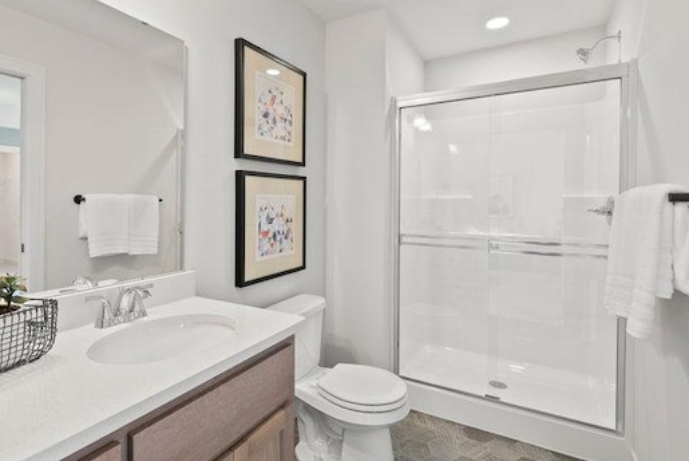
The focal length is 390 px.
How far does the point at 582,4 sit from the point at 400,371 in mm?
2506

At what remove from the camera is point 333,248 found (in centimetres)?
261

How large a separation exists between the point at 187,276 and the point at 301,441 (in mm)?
1024

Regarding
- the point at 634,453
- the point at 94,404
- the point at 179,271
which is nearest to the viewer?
the point at 94,404

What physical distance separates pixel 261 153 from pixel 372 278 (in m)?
1.06

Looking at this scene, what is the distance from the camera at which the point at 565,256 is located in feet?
7.71

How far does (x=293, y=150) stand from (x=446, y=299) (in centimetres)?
136

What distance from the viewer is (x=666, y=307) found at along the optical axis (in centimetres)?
151

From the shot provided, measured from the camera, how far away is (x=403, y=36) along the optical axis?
2719 millimetres

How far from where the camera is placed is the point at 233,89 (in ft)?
5.89

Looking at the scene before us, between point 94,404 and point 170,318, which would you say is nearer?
point 94,404

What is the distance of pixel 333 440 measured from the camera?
6.41ft

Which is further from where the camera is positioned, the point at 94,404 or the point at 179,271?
the point at 179,271

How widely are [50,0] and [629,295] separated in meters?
2.10

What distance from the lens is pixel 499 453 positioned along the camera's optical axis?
2.10m

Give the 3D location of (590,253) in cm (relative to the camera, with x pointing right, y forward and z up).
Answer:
(133, 226, -12)

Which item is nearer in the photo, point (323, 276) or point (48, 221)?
point (48, 221)

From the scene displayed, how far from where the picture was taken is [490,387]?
95.7 inches

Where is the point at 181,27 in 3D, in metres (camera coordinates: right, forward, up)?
(-0.67, 1.52, 0.83)

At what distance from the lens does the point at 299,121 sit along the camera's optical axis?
2.25m

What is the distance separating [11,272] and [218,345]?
622 millimetres

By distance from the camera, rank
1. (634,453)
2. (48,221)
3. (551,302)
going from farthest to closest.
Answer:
(551,302) → (634,453) → (48,221)

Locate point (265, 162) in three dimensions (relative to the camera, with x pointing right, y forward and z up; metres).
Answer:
(-0.42, 2.02, 0.36)
